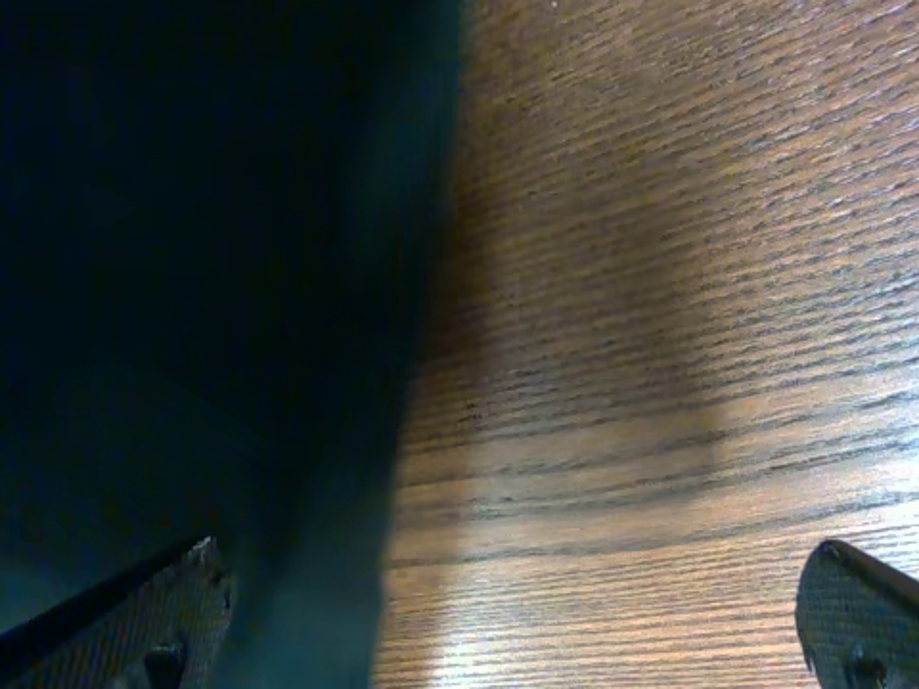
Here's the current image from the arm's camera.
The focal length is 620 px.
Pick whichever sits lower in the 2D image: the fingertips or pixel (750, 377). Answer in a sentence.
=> The fingertips are lower in the 2D image.
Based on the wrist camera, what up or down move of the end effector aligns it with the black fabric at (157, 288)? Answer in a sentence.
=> You need 1.7 cm up.
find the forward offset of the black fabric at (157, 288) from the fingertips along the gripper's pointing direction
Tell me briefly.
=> Around 8.2 cm forward.
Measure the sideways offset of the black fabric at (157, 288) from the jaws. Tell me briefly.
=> Around 9.4 cm left.
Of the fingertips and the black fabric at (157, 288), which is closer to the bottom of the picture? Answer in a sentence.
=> The fingertips are closer to the bottom edge than the black fabric at (157, 288).
